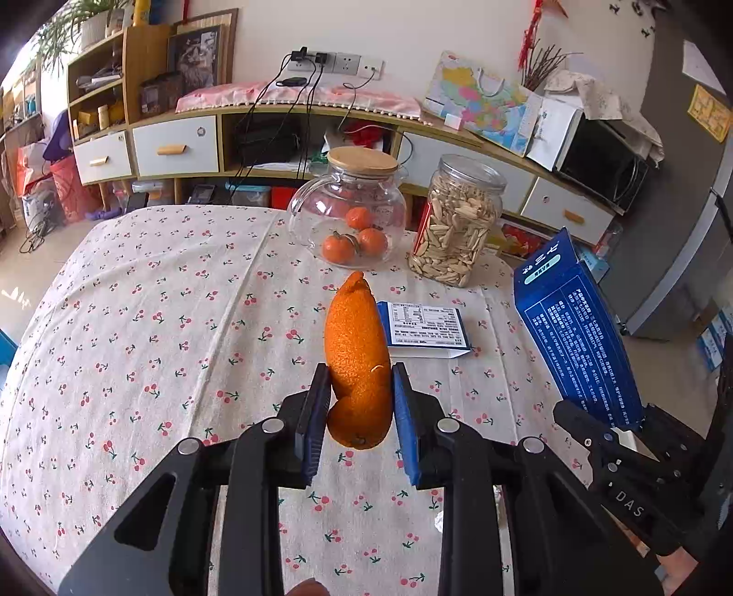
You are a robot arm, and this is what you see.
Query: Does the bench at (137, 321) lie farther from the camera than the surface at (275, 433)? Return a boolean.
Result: true
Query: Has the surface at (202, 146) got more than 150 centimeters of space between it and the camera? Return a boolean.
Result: false
